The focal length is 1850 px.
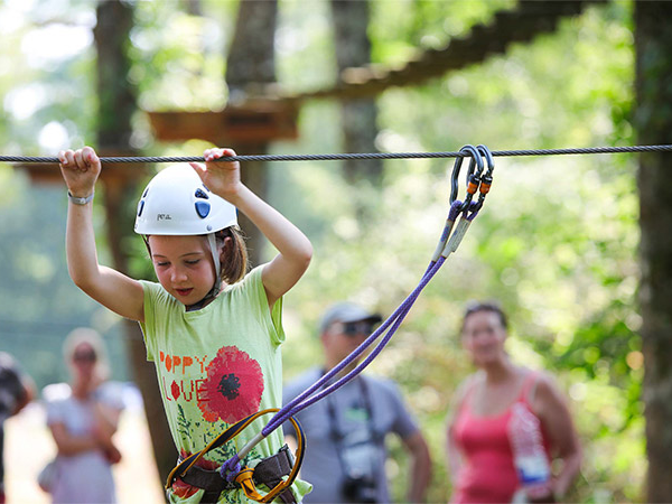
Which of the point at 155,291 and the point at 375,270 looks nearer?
the point at 155,291

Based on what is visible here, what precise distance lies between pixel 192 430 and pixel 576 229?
11231mm

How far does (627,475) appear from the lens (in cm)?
1567

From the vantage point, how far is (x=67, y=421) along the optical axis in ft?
34.3

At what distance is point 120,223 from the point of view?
1508 cm

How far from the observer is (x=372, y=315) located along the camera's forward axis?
845 centimetres

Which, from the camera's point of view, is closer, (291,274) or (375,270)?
(291,274)

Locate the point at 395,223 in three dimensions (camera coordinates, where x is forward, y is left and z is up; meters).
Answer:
(20.08, -0.65, 0.31)

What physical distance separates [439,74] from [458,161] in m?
9.34

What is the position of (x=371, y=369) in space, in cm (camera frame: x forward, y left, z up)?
(1684, -32, -106)

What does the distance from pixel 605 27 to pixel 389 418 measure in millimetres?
14983

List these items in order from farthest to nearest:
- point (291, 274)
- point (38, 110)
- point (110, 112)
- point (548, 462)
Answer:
point (38, 110) → point (110, 112) → point (548, 462) → point (291, 274)

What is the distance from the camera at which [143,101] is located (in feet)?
53.1

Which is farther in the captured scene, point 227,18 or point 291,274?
point 227,18

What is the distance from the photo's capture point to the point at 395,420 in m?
8.46

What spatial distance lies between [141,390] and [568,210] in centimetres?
430

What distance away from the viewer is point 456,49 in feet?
41.9

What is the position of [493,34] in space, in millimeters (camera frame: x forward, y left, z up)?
(12419, -1056, 1461)

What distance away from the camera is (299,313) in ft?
67.5

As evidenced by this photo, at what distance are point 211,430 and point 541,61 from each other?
1088 inches

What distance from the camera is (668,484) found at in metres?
9.14

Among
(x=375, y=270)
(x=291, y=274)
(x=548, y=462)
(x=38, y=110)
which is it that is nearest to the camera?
(x=291, y=274)

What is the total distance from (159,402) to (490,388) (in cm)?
694
